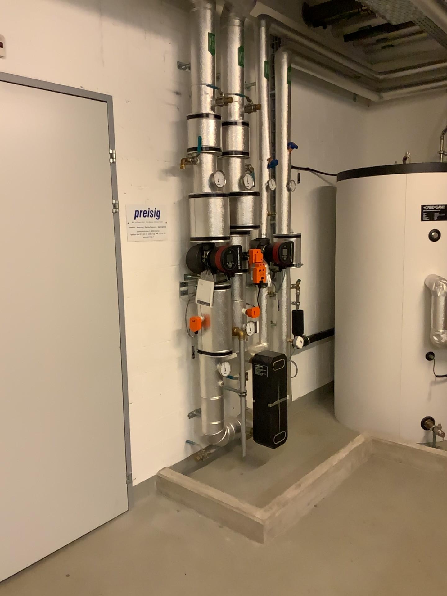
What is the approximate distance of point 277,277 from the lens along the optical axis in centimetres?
336

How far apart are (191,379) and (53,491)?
1.06 metres

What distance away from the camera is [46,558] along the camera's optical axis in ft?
7.87

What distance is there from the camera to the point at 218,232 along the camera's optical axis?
303cm

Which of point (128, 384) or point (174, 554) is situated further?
point (128, 384)

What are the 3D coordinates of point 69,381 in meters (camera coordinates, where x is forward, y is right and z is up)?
(2.45, -0.75, -0.45)

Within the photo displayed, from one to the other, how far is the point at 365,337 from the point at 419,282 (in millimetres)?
553

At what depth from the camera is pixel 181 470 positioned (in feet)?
10.2

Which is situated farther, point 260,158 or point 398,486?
point 260,158

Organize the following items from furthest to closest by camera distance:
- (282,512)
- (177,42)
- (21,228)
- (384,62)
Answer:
(384,62) > (177,42) > (282,512) > (21,228)

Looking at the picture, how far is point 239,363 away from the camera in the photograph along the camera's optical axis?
3.04m

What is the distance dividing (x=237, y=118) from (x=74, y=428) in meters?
1.99

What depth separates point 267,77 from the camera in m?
3.23

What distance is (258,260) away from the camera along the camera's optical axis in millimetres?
3061

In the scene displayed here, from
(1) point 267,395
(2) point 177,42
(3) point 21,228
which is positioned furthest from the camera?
(1) point 267,395

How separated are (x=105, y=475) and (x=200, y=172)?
175 centimetres

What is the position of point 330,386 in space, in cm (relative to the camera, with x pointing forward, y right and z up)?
(434, 94, -83)

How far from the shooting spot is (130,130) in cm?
264

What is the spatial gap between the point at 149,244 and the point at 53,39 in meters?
1.10

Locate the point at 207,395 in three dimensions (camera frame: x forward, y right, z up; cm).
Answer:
(326, -10, -69)

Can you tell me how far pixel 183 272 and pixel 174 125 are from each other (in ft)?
2.82

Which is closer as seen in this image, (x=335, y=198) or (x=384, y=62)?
(x=335, y=198)

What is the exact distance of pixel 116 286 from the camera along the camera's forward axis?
8.60ft
